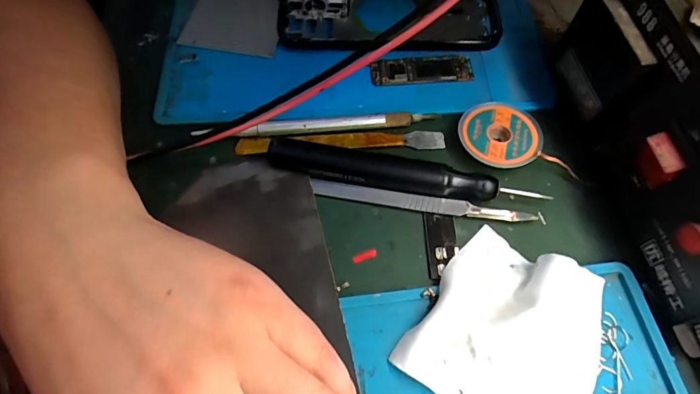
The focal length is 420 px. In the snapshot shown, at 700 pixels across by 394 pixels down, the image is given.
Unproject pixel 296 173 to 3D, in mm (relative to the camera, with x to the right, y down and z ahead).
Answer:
(-30, -13, 231)

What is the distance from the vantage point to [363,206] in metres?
0.225

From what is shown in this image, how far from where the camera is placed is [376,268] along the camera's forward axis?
8.29 inches

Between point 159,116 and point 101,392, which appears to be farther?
point 159,116

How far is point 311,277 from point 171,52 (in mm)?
180

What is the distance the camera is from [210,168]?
0.238 meters

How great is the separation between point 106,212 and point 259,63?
0.156m

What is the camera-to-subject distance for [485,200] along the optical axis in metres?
0.223

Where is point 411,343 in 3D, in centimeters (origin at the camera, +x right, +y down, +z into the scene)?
(2.7, 6.5, 18.7)

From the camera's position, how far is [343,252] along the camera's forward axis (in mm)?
215

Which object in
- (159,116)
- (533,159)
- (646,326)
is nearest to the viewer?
(646,326)

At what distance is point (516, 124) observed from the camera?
23.4cm

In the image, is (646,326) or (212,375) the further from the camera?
(646,326)

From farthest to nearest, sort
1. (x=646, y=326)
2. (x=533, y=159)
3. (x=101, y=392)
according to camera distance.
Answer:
(x=533, y=159)
(x=646, y=326)
(x=101, y=392)

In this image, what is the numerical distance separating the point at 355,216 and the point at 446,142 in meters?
0.071

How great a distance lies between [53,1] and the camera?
0.232 m

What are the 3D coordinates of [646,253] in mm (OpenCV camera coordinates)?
(140, 27, 197)

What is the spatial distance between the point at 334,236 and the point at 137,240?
10.0 centimetres

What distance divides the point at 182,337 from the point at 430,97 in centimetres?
18.9

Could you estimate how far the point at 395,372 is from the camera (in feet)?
0.612

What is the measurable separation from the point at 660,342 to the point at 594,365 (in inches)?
1.37

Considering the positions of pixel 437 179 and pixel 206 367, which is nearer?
pixel 206 367

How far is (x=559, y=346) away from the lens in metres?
0.185
